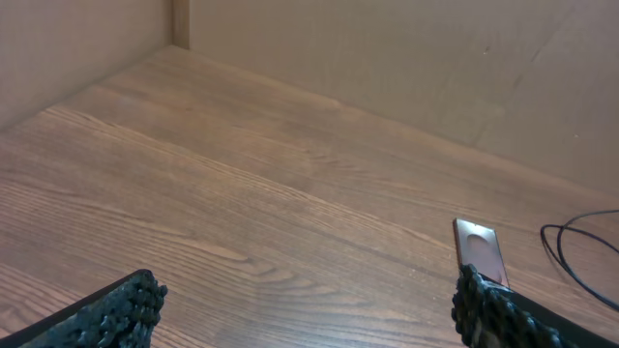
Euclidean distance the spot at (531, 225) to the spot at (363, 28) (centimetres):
56.5
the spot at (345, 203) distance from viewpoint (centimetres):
56.9
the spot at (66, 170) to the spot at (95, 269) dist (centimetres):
19.3
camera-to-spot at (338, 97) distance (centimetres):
84.3
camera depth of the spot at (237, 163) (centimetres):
58.1
